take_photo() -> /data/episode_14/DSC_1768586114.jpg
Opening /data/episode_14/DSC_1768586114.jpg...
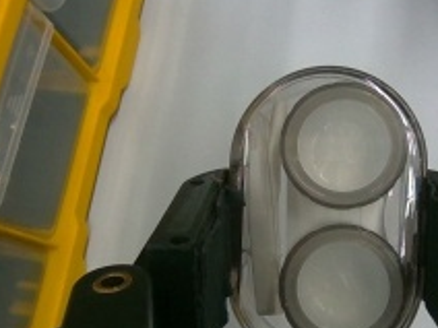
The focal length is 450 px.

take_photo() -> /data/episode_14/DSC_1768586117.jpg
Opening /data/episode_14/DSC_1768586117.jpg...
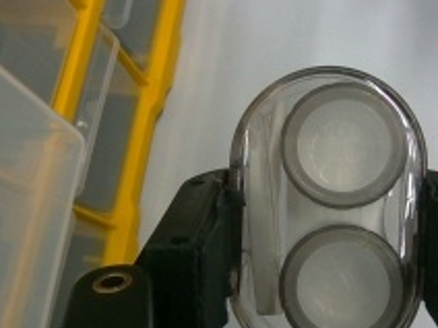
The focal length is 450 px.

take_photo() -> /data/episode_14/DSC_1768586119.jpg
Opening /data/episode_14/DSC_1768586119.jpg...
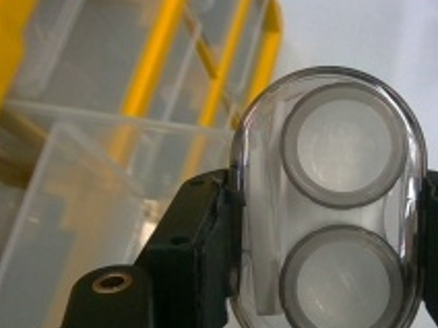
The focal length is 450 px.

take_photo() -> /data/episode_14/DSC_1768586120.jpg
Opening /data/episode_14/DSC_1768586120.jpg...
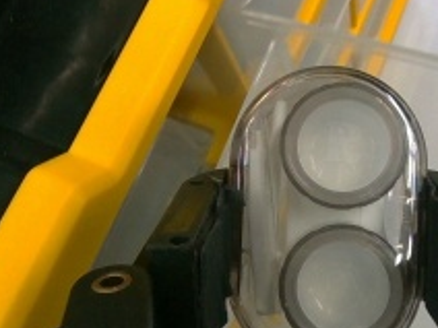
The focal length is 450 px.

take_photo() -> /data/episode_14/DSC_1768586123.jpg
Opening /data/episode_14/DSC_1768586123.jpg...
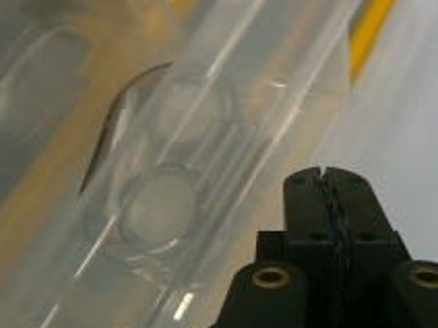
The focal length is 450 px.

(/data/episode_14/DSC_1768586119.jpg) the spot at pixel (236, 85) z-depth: 376 millimetres
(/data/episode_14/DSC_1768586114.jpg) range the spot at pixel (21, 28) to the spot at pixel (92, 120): 83 millimetres
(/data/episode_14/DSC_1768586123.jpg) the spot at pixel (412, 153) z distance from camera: 345 millimetres
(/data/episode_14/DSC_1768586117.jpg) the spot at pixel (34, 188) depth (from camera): 265 millimetres
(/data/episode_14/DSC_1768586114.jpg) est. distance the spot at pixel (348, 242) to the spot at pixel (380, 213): 9 millimetres
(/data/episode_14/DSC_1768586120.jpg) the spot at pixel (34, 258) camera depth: 101 millimetres
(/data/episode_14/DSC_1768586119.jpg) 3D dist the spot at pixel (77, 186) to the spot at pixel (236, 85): 225 millimetres
